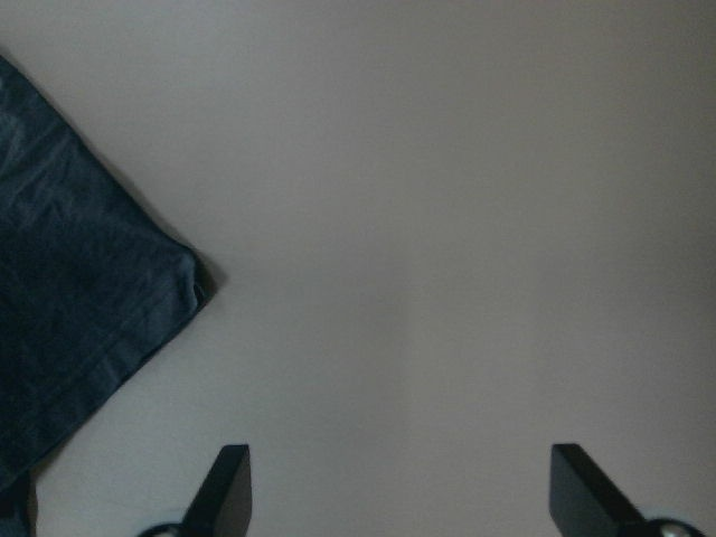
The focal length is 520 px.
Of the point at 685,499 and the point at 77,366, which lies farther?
the point at 77,366

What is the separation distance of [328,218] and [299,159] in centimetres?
4.3

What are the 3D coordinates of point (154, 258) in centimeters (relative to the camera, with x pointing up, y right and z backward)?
(0.5, -12.8, -32.5)

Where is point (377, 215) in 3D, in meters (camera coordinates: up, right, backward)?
(0.031, 0.011, -0.308)

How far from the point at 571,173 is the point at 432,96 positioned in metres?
0.092

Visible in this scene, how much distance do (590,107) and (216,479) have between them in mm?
272

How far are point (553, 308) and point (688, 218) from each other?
82 mm

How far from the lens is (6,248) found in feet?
1.120

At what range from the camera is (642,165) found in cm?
27.8

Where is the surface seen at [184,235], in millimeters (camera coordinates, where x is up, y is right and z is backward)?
(20, -111, -328)

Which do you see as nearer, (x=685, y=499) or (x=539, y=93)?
(x=685, y=499)

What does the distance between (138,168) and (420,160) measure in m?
0.186

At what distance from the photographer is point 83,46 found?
15.04 inches

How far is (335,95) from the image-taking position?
32.4 cm

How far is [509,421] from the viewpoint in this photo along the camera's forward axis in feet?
0.889

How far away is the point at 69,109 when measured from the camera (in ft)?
1.204

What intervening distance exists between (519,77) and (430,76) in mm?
52

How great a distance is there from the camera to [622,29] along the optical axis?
29.3cm

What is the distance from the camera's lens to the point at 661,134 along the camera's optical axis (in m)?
0.273

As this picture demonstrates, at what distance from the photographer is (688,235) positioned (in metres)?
0.267

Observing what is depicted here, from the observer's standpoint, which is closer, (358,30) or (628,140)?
(628,140)
